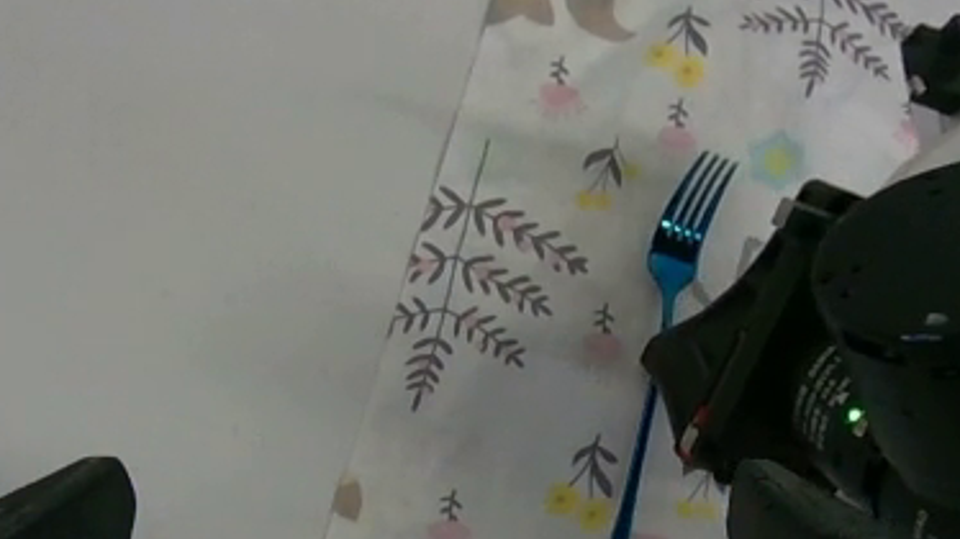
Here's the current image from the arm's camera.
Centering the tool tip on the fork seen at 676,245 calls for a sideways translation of 9.6 cm right.
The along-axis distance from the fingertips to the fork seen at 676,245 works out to 22.6 cm.
